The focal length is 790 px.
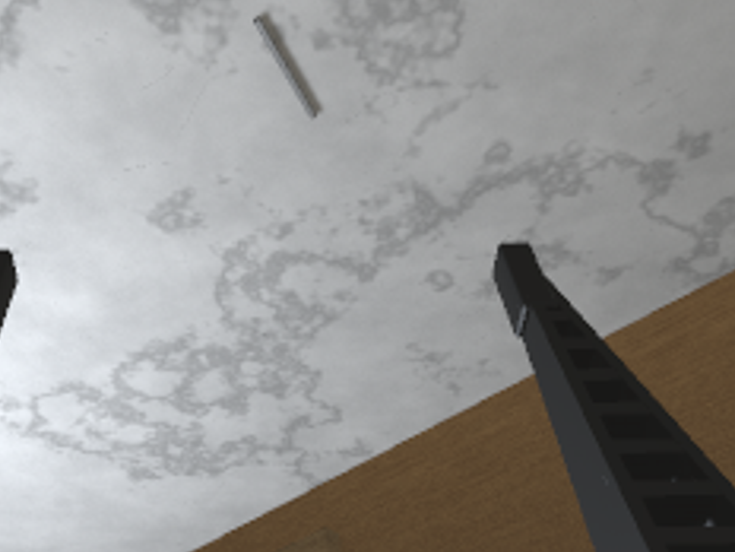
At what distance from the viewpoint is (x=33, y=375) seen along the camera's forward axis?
0.58m

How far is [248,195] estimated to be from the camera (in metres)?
0.48

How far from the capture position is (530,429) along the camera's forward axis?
237.6 cm

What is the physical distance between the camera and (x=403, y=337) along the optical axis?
60.2cm

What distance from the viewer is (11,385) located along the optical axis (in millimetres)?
591

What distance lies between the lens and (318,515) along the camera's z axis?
263.4 cm
